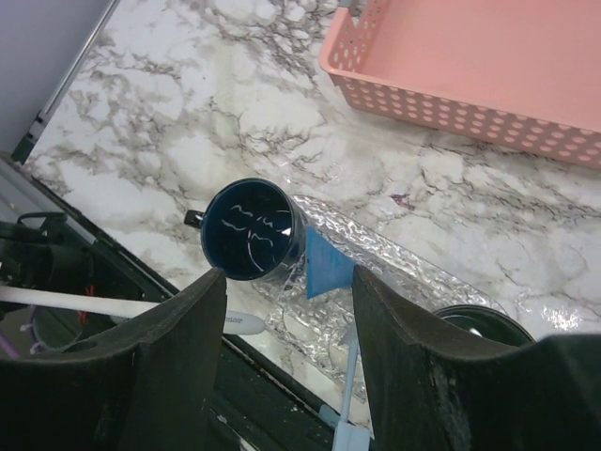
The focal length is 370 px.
Query: Estimate how far from the lens the toothbrush @ [240, 323] is.
Result: 24.9 centimetres
Query: Relative to my gripper, is the toothbrush @ [240, 323] on the left or the right?
Result: left
Query: Find the left/right offset of the tray @ [500, 72] relative to the tips of the gripper.
Result: right: 20.1 centimetres
Query: what's the forward distance to the tray @ [500, 72] from the fingertips along the approach axis
Result: 26.7 centimetres
